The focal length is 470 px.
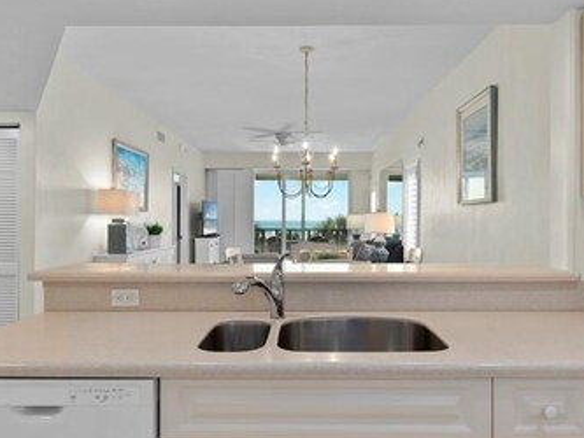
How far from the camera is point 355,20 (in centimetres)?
194

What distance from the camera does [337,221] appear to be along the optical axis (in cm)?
929

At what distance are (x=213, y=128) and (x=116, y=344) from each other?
5.55 meters

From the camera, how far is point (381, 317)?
1.81m

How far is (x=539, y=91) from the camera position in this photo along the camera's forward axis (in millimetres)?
2483

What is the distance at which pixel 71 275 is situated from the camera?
1883mm

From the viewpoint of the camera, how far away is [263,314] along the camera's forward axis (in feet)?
6.06

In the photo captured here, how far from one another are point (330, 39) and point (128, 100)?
2602 millimetres

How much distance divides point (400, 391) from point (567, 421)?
0.44 metres

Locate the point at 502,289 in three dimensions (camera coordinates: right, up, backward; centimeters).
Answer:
(85, -29, -186)

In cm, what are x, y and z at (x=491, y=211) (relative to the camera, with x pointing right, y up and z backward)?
(134, 5, -311)

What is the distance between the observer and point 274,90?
4.71m

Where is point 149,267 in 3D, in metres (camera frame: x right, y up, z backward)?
(-0.63, -0.22, -2.09)

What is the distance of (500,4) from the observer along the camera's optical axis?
1.78 metres

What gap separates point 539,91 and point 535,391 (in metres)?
1.83

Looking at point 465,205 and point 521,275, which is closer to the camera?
point 521,275

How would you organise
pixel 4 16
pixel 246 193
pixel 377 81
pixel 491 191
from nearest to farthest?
pixel 4 16 < pixel 491 191 < pixel 377 81 < pixel 246 193

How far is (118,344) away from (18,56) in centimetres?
184

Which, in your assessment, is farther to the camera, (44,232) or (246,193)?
(246,193)

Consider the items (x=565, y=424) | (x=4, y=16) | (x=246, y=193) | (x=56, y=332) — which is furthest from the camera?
(x=246, y=193)

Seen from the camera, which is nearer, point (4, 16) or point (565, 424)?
point (565, 424)

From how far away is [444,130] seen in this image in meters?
4.21

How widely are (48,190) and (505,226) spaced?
3.23 meters
